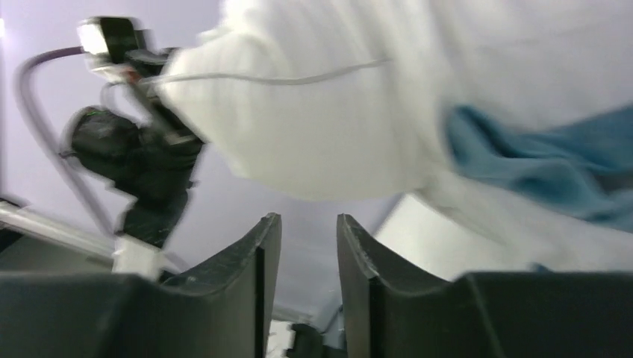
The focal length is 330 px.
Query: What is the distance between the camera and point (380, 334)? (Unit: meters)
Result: Estimated at 0.068 m.
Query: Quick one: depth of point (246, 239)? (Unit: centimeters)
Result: It's about 11.0 cm away.
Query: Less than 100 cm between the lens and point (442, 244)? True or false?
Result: True.
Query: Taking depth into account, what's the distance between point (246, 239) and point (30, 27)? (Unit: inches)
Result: I get 31.2 in.
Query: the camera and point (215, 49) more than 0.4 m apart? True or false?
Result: False.
